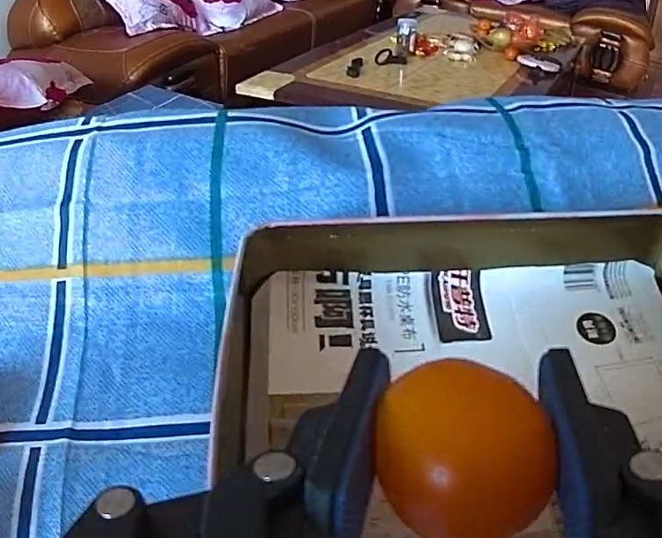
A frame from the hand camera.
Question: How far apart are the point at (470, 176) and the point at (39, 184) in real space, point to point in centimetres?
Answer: 22.6 centimeters

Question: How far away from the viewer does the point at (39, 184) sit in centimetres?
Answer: 25.3 centimeters

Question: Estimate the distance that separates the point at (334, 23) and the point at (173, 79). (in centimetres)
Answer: 117.6 centimeters

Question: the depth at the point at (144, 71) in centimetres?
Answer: 169.4 centimeters

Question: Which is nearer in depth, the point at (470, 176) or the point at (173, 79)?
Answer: the point at (470, 176)

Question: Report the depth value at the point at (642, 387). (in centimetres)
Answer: 19.7 centimeters

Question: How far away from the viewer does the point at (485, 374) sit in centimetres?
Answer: 10.2 centimeters

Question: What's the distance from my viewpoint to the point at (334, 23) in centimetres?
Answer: 262.9 centimeters

